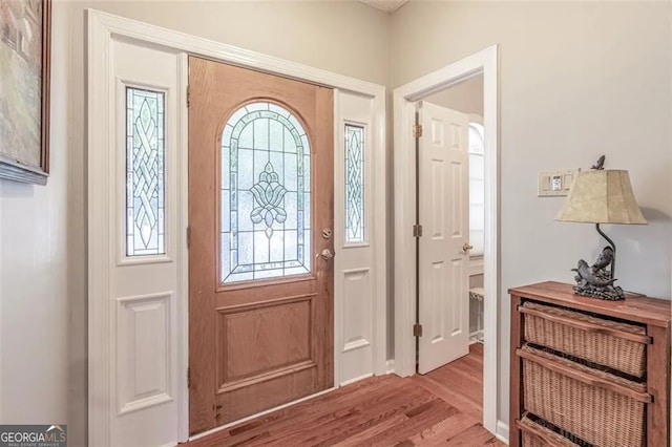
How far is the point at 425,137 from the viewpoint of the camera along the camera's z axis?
2.54 metres

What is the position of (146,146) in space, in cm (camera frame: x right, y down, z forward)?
(-97, -39, 174)

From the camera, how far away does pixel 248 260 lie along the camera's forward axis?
6.62 feet

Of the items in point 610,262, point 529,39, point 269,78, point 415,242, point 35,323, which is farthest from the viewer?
point 415,242

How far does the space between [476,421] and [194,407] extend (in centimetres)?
163

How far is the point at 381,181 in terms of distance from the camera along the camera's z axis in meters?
2.50

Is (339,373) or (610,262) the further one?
(339,373)

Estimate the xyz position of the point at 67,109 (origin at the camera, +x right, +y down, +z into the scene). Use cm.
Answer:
(-121, -51, 153)

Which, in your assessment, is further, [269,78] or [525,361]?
[269,78]

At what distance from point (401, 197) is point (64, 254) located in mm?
1975

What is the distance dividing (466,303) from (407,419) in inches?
47.6

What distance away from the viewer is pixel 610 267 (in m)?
1.40

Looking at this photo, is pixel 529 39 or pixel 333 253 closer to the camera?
pixel 529 39

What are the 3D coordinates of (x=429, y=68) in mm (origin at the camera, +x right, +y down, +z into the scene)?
(634, -1045, 2291)

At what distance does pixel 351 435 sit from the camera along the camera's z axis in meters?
1.88

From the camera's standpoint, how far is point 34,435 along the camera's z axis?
104 centimetres

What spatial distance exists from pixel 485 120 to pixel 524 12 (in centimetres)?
55

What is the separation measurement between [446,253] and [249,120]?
1773 millimetres

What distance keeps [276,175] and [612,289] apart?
5.66ft

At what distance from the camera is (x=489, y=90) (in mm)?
1882

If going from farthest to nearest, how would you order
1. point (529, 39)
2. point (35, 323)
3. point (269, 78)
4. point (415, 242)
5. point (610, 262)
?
point (415, 242) > point (269, 78) > point (529, 39) > point (610, 262) > point (35, 323)

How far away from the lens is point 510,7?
1.81 metres

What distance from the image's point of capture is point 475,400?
2248 millimetres
